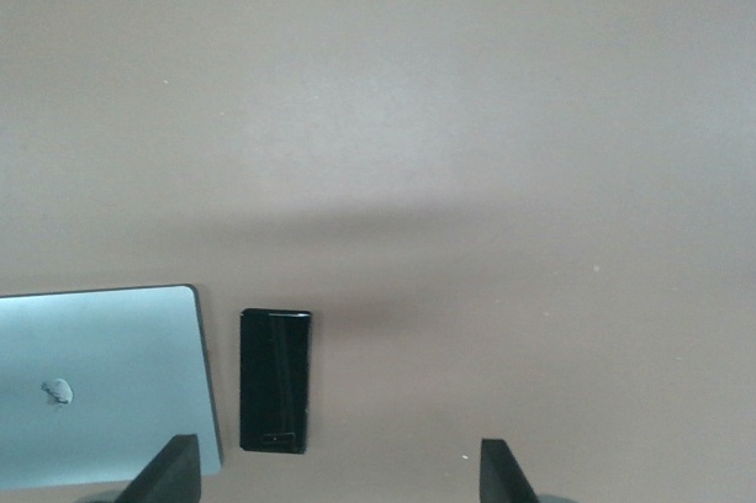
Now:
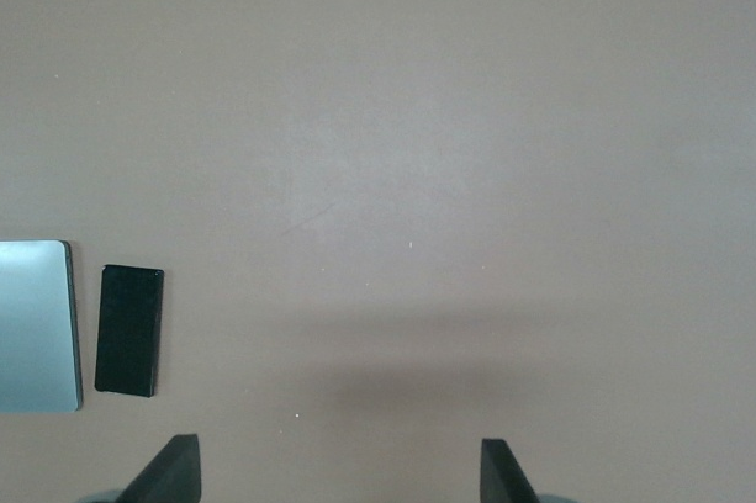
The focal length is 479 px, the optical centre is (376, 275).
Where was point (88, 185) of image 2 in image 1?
[215, 215]
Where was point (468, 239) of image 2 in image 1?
[661, 263]
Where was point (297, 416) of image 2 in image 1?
[464, 459]
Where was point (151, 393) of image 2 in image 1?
[302, 451]
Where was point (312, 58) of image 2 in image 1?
[492, 51]
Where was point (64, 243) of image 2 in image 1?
[191, 287]
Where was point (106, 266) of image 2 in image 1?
[245, 311]
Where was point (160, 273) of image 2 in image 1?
[308, 315]
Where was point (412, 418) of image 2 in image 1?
[588, 454]
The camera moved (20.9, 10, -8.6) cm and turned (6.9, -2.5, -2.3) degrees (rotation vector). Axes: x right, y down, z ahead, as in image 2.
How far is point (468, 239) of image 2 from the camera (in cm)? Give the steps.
In image 1: (661, 263)
Lens distortion: small
With the camera's turn undone = (661, 263) rotated by (-6.9, 2.5, 2.3) degrees = (691, 334)
Parallax in x = 691 - 468 = 223 px
Pixels from centre = 691 - 376 = 315 px
Depth = (focal length * move right - pixels from centre * move ahead) / parallax = (479 * 20.9 - 315 * (-8.6)) / 223 = (10011.1 - (-2709)) / 223 = 12720.1 / 223 = 57.0 cm
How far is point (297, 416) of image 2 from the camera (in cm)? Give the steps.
In image 1: (464, 459)
Lens distortion: small
With the camera's turn undone = (464, 459) rotated by (-6.9, 2.5, 2.3) degrees = (482, 535)
Parallax in x = 482 - 297 = 185 px
Pixels from centre = 482 - 376 = 106 px
Depth = (focal length * move right - pixels from centre * move ahead) / parallax = (479 * 20.9 - 106 * (-8.6)) / 185 = (10011.1 - (-911.6)) / 185 = 10922.7 / 185 = 59.0 cm
